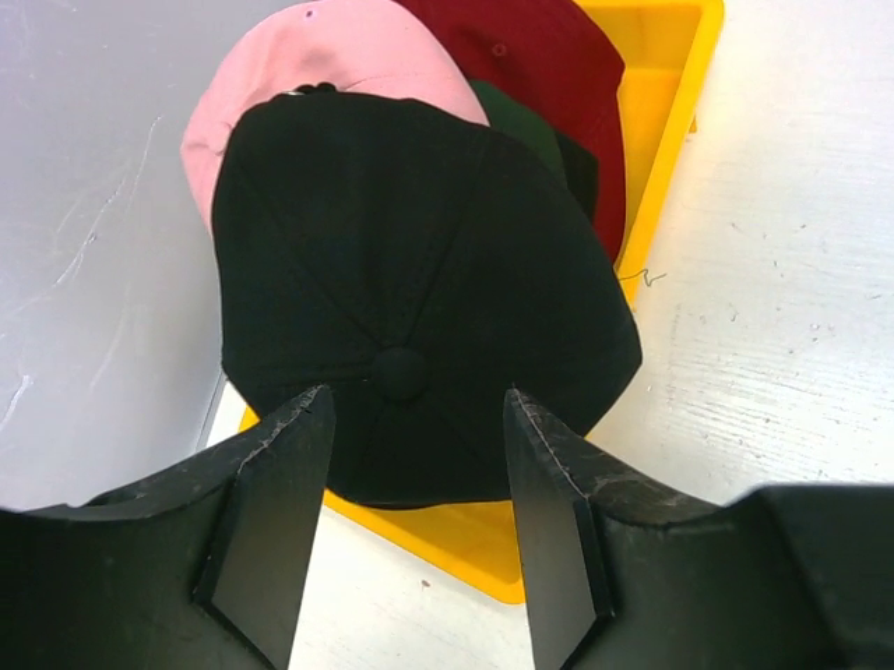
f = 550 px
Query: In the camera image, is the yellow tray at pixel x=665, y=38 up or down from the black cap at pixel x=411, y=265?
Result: up
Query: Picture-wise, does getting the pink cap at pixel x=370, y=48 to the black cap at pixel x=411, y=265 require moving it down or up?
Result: down
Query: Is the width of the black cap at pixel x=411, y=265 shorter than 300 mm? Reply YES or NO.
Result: YES
